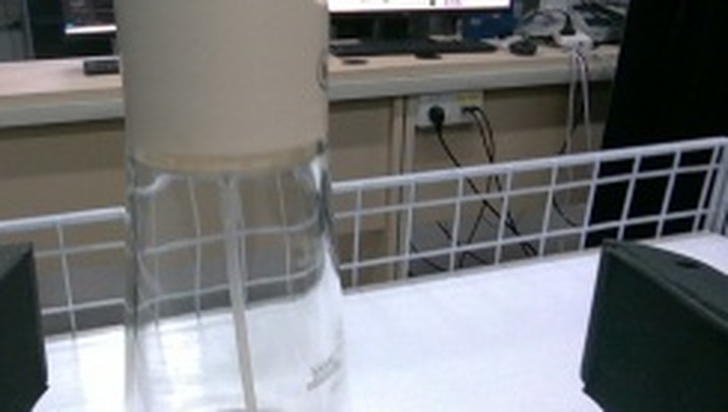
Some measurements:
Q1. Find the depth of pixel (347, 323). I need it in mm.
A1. 271

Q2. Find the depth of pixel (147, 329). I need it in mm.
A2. 140

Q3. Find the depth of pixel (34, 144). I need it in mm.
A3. 1284

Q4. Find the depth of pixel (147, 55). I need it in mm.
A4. 121

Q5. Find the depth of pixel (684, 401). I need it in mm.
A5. 88

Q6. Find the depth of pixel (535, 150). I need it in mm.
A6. 1754

